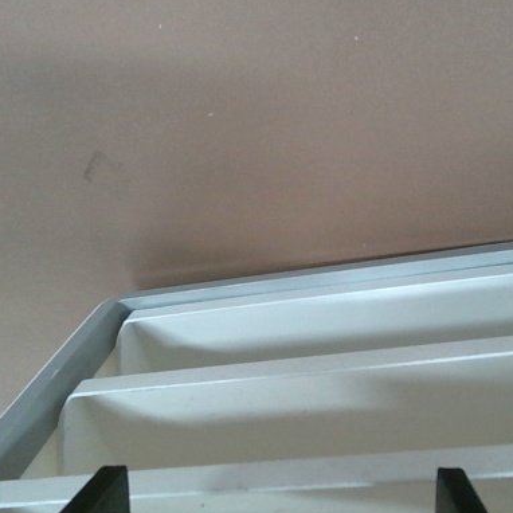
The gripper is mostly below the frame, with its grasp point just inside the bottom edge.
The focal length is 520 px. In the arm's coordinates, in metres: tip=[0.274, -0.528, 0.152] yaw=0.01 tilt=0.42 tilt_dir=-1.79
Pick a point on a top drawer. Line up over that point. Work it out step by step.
Top drawer: at (353, 508)
Where the gripper would land: (285, 482)
Gap right in the picture: about 0.022 m
Gap up in the picture: about -0.008 m
Picture right, in the arm's axes = (cos(yaw), sin(yaw)) = (cos(0.01), sin(0.01)) = (1.000, 0.010)
Picture up, in the arm's axes = (-sin(yaw), cos(yaw)) = (-0.010, 1.000)
Move = gap right * picture right + gap up * picture up = 0.022 * (1.000, 0.010) + (-0.008) * (-0.010, 1.000) = (0.022, -0.008) m
Target = tip + move = (0.274, -0.528) + (0.022, -0.008) = (0.296, -0.536) m
Length of the move = sqrt(0.022^2 + (-0.008)^2) = 0.023 m
Lined up already (within 0.02 m)? 0.023 >= 0.02, so no
